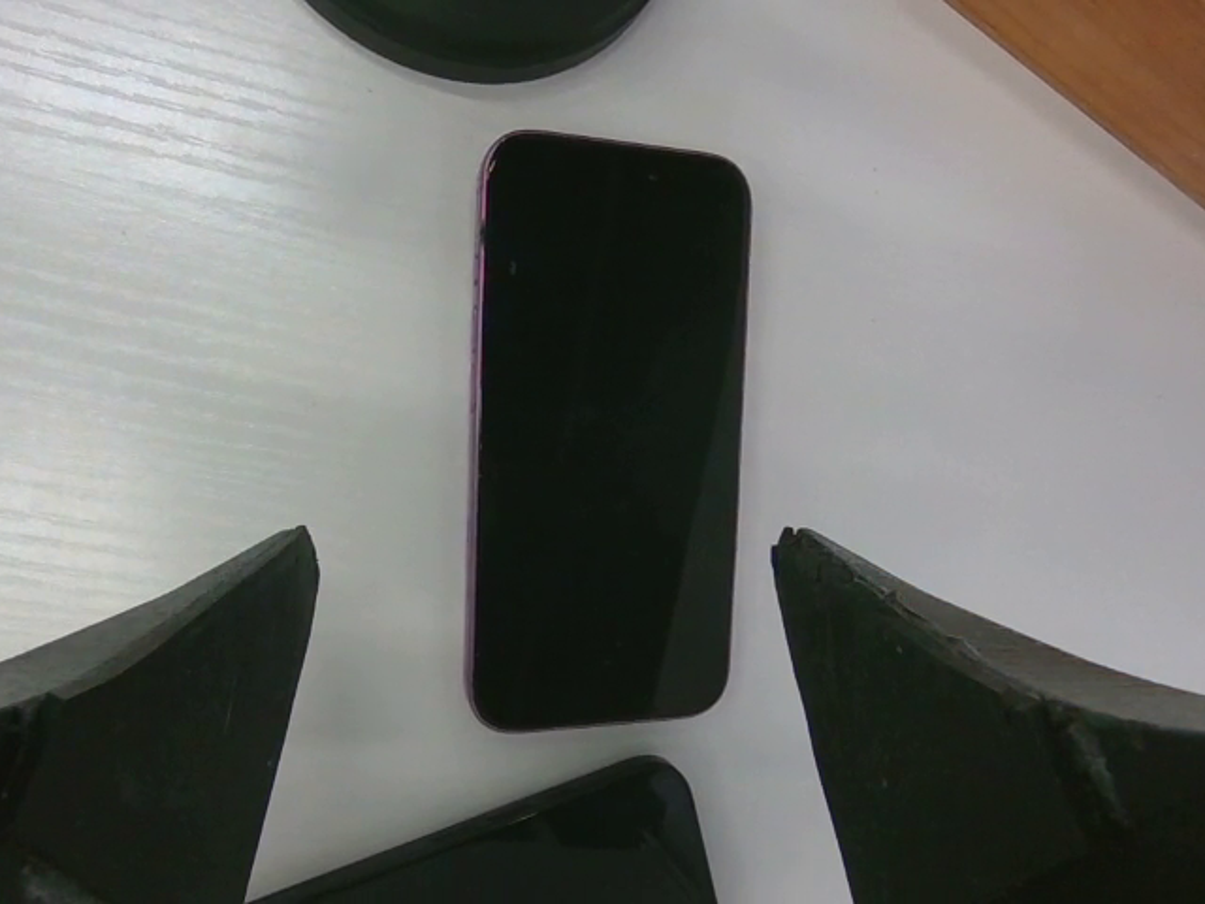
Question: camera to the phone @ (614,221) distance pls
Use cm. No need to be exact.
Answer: approximately 20 cm

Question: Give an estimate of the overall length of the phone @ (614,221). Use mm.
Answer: approximately 145 mm

